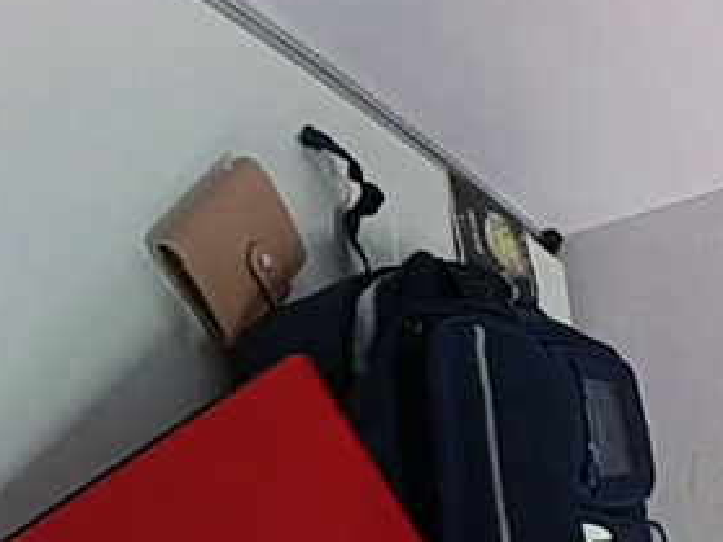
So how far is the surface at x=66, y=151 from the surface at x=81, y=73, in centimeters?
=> 5.5
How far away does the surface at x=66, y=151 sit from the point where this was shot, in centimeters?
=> 43.4
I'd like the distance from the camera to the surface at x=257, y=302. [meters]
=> 0.496
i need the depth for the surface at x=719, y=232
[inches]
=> 37.3
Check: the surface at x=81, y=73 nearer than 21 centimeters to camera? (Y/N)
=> N
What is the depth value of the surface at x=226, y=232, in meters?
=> 0.493
